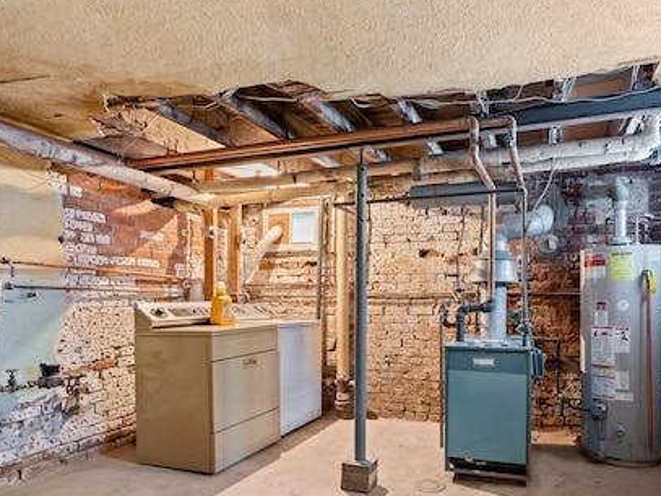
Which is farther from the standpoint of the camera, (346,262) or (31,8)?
(346,262)

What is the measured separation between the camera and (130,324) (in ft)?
13.2

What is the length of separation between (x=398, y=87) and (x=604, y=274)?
213 cm

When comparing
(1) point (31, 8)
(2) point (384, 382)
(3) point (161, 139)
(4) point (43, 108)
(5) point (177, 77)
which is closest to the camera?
(1) point (31, 8)

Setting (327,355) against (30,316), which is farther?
(327,355)

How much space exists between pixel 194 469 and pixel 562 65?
3.22 metres

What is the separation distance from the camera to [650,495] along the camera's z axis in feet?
8.04

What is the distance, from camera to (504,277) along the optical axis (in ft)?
10.6

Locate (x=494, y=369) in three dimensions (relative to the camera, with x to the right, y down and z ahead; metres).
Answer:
(1.07, 0.79, 2.83)

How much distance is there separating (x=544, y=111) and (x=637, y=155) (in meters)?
0.86

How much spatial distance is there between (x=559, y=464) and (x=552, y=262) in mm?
1716

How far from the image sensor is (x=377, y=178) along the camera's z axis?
12.4 ft

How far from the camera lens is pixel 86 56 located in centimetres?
223

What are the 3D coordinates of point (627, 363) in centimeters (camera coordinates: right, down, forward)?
(213, 82, 303)

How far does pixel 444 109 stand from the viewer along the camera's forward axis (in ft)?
9.73

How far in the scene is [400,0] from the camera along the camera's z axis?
5.50ft

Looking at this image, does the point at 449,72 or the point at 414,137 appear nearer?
the point at 449,72

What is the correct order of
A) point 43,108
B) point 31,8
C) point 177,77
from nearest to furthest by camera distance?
point 31,8
point 177,77
point 43,108

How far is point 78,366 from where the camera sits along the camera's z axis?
11.7ft

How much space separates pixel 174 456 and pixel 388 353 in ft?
6.77

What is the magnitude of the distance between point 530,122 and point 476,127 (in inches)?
14.2

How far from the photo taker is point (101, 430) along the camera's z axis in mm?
3700

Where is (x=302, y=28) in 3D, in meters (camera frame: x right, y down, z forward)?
(-0.09, -0.84, 1.88)
